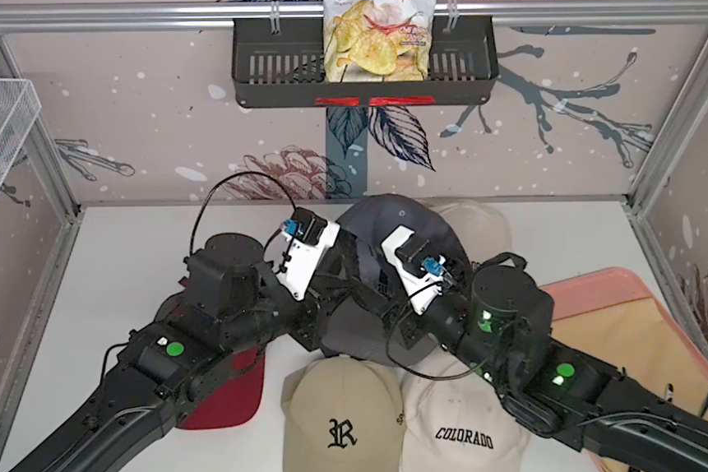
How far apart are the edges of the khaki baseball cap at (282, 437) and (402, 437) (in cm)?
17.8
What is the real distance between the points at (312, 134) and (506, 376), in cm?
73.8
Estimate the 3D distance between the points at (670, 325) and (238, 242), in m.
0.829
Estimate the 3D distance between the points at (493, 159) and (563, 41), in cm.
26.9
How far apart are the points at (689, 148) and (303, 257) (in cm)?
89.6
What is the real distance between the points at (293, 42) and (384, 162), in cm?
35.6
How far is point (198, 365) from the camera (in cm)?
52.8
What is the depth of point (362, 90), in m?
0.910
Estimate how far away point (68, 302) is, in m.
1.099
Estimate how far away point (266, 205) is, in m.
1.256
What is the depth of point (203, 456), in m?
0.901
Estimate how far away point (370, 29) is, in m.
0.870
